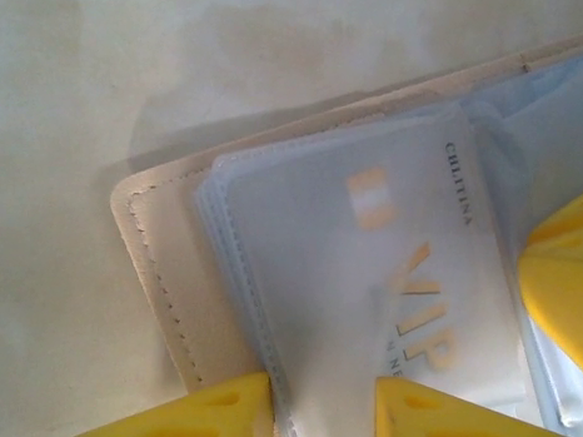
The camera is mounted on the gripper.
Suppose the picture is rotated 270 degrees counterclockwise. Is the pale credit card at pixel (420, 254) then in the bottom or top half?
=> bottom
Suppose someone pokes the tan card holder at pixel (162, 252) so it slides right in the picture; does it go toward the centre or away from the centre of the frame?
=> toward the centre
